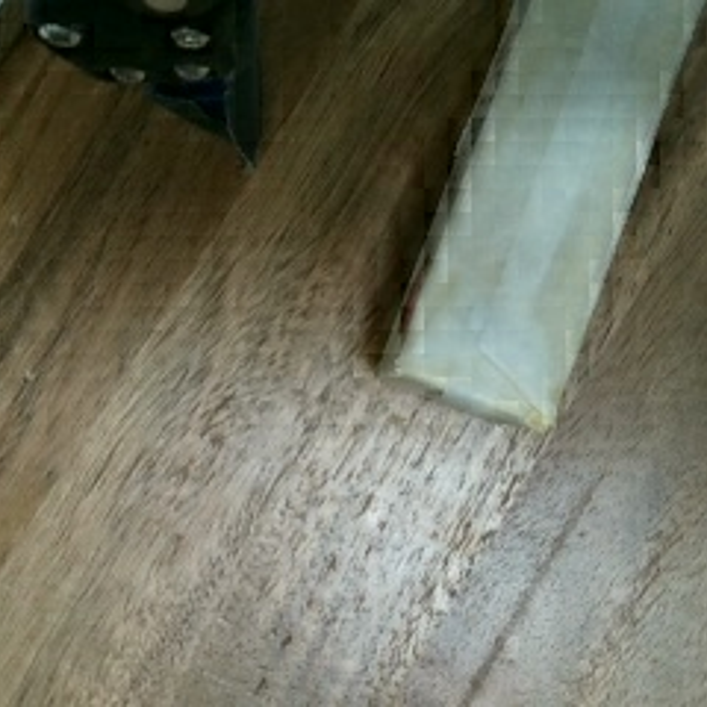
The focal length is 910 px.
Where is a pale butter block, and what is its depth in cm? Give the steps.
Location: (487, 337)
Opposite edges: (459, 160), (625, 220)
Span in pixels = √((625 − 459)² + (220 − 160)²) = 177 px
Physical span ≈ 3.4 cm
Depth = focal length × physical span ÷ span in pixels = 910 × 3.4 ÷ 177 = 17.5 cm
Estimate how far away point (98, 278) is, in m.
0.202
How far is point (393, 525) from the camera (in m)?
0.201
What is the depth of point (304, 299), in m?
0.203
